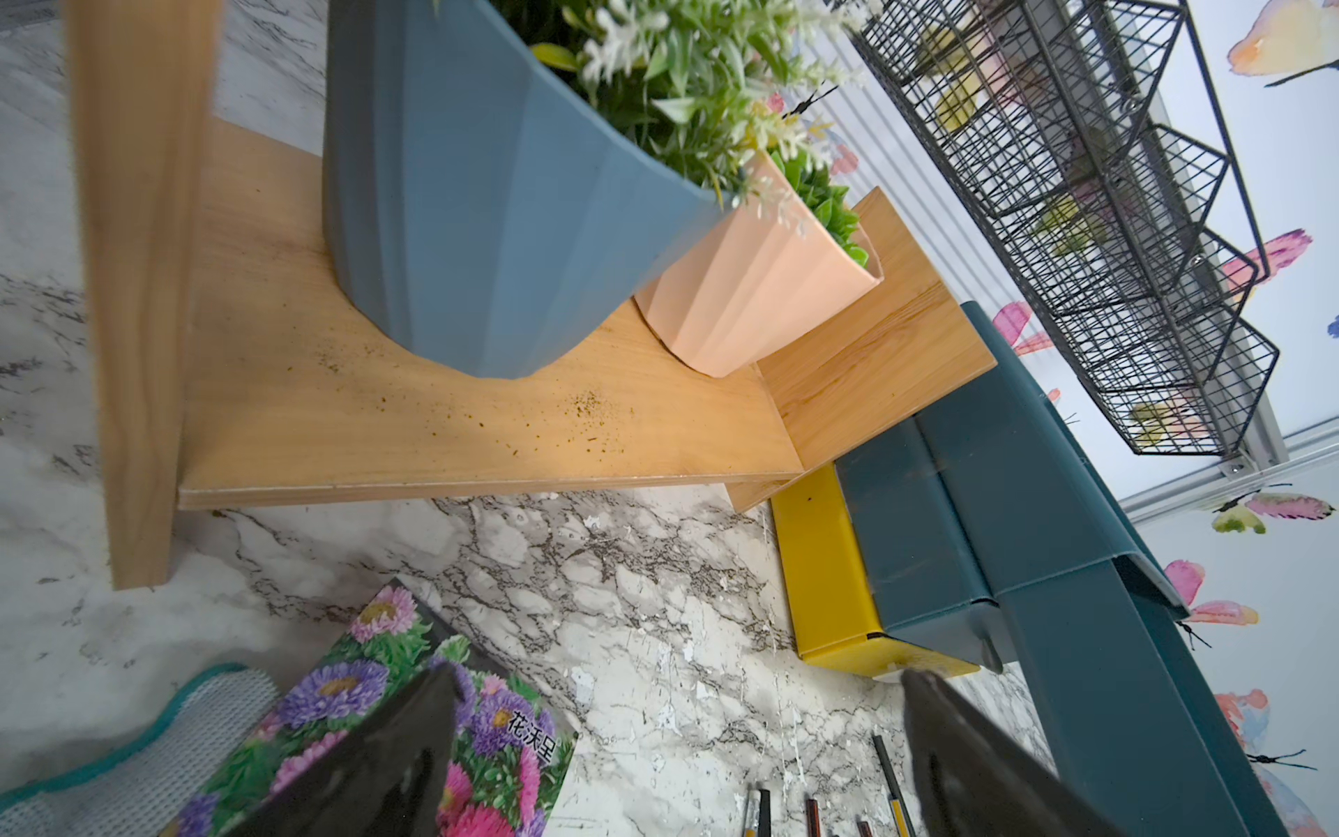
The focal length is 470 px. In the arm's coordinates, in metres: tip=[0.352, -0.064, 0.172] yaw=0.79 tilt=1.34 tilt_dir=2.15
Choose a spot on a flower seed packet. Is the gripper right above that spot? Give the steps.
Flower seed packet: at (513, 745)
Spot straight below the gripper: (405, 805)
Offset right in the picture ≈ 0.032 m
Offset up in the picture ≈ 0.020 m
Picture right, in the arm's axes = (cos(yaw), sin(yaw)) = (cos(0.79), sin(0.79)) = (0.704, 0.710)
Picture up, in the arm's axes = (-sin(yaw), cos(yaw)) = (-0.710, 0.704)
Move = offset right × picture right + offset up × picture up = 0.032 × (0.704, 0.710) + 0.020 × (-0.710, 0.704) = (0.008, 0.037) m
Target = tip + move = (0.352, -0.064) + (0.008, 0.037) = (0.360, -0.027) m
Distance to move = √(0.008² + 0.037²) = 0.038 m
Lined up (within 0.02 m)? 0.038 ≥ 0.02, so no
